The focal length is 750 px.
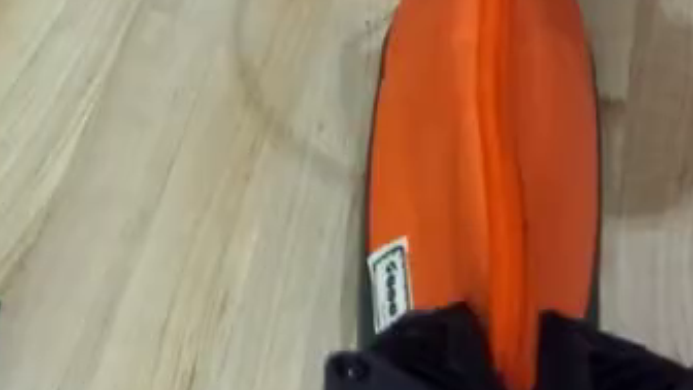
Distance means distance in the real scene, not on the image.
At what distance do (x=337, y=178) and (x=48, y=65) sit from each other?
0.150 meters

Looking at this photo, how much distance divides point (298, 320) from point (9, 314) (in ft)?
0.374

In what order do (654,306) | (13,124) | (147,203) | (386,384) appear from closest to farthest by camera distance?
(386,384) < (654,306) < (147,203) < (13,124)

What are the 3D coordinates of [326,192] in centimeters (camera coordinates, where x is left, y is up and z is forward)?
(0.8, 0.1, 31.0)

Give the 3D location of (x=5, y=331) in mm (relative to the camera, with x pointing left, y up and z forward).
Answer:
(132, -53, 282)

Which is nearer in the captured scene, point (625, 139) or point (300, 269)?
point (300, 269)

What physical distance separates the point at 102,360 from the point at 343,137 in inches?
5.30

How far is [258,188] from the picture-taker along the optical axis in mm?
313

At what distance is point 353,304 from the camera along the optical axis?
0.932 feet

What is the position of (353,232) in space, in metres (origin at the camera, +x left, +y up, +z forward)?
(-0.003, -0.015, 0.300)

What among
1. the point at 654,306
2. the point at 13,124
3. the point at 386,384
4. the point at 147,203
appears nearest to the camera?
the point at 386,384

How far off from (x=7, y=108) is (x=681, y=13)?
0.307 meters

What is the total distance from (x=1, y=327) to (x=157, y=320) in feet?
0.203

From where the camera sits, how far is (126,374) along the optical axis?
0.892ft

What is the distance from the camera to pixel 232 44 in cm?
35.3

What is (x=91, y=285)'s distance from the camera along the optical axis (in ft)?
0.955

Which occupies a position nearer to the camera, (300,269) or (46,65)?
(300,269)

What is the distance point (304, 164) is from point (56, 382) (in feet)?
0.431

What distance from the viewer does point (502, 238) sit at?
18.7 cm

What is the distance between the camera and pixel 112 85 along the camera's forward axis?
343 mm

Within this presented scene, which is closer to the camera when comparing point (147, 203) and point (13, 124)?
point (147, 203)

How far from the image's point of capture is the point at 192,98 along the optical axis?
33.8 centimetres

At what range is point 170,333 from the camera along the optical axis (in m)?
0.280
